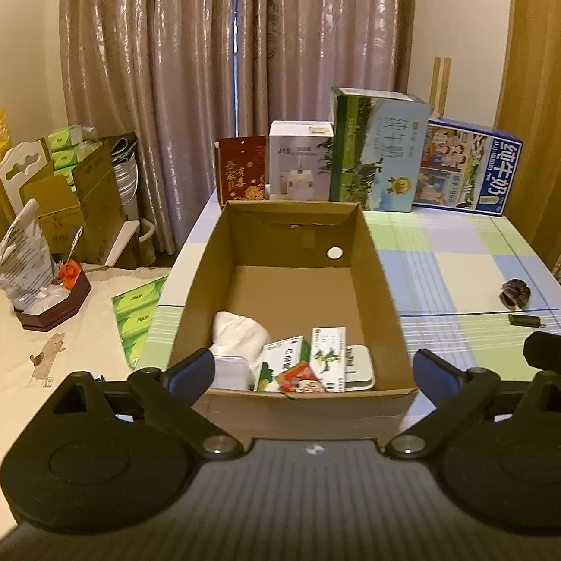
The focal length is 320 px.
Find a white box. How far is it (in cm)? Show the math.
Pixel: (299, 160)
Edges: (267, 159), (330, 161)
Apparent size = sqrt((330 - 267)^2 + (161 - 159)^2) = 63 px
Real size: about 13.4 cm
Depth = focal length * real size / apparent size = 320 * 13.4 / 63 = 68.1 cm
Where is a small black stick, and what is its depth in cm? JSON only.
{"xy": [524, 320], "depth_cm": 47.9}
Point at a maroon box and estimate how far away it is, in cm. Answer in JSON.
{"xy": [55, 302], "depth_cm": 73.6}
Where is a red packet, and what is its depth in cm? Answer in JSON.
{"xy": [301, 380], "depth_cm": 31.5}
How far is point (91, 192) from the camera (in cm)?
95.6
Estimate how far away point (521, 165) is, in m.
0.790
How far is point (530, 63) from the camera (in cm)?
59.0
